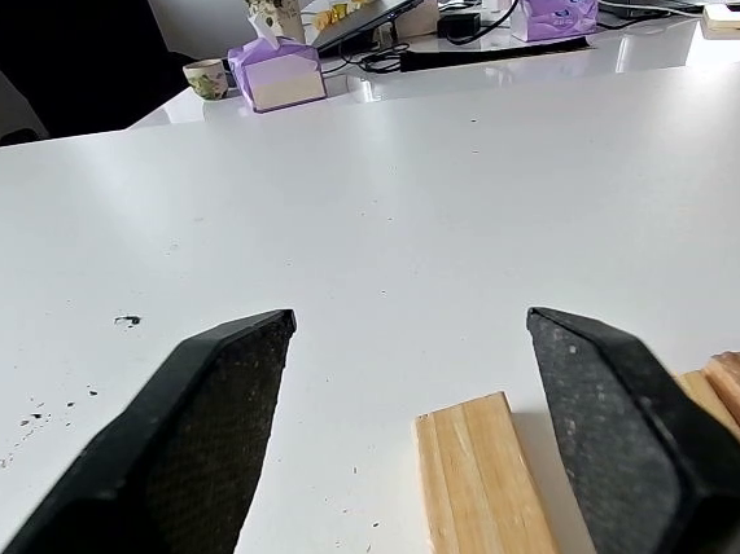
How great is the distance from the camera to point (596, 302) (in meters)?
0.202

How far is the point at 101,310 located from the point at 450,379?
220 millimetres

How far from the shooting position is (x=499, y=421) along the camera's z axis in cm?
13.4

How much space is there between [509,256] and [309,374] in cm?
14.4

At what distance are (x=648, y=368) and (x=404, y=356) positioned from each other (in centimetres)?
13.7

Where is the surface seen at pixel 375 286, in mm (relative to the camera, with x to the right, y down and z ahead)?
(4, 6, 241)

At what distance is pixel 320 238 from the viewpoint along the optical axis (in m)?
0.296

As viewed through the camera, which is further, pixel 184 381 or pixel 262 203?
pixel 262 203

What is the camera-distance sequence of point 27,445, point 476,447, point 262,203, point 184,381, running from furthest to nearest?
point 262,203
point 27,445
point 476,447
point 184,381

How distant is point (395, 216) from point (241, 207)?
140 mm

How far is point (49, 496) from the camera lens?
0.164ft

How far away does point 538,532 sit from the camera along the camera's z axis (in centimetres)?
10.5

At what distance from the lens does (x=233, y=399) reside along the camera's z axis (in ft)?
0.237

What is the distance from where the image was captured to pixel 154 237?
0.328 metres

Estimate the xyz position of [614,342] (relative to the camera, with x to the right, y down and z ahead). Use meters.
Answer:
(0.043, 0.011, 0.065)

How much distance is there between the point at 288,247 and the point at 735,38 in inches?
29.60

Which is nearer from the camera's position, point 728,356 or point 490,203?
point 728,356

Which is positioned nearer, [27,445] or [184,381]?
[184,381]

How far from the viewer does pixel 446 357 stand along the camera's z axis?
0.188 metres

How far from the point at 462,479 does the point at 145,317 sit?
0.208 metres

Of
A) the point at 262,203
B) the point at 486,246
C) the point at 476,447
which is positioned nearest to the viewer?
the point at 476,447

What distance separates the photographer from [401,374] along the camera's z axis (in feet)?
0.599

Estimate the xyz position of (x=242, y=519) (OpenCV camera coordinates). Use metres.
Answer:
(-0.024, 0.047, 0.075)
